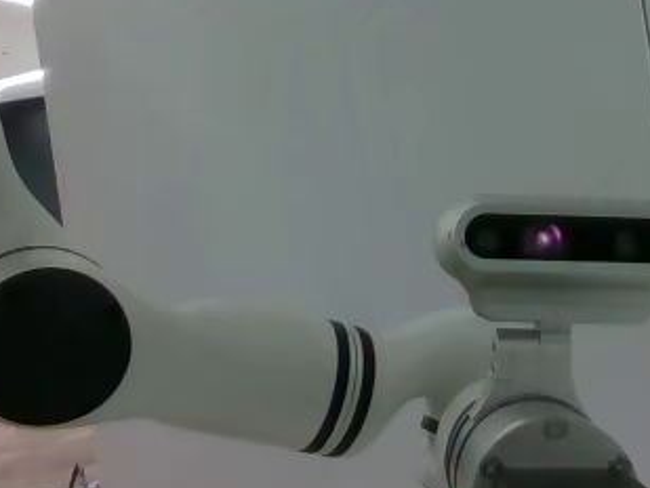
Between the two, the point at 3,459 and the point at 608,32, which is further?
the point at 3,459

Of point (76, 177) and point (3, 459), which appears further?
point (3, 459)

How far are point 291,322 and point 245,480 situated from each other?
0.30 m

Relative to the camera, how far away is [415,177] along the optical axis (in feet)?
2.58

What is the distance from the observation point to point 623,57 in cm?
75.7

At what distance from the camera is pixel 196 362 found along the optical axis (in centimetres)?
50.2

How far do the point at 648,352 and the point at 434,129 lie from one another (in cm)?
19.0

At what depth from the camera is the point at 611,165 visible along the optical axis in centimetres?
76.4

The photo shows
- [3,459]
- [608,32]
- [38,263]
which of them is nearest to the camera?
[38,263]

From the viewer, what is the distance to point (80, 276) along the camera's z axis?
46.9 centimetres

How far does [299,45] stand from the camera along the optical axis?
2.602 feet

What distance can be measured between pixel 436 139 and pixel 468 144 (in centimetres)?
2.0

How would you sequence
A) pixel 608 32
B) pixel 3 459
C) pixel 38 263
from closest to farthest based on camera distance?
pixel 38 263 → pixel 608 32 → pixel 3 459

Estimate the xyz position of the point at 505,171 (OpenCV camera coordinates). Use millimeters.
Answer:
(111, -44, 775)

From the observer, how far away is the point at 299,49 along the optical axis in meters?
0.79

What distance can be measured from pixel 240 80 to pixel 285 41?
0.123 ft

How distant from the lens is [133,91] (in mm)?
815

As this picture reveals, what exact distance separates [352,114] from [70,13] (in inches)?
7.51

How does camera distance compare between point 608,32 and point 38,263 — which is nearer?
point 38,263

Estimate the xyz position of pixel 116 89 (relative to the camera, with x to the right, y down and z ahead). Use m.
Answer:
(-0.131, -0.098, 0.817)

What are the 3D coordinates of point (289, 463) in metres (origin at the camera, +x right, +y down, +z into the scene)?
(-0.021, 0.136, 0.815)

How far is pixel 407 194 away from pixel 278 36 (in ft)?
0.42

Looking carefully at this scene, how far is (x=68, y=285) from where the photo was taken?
1.533ft
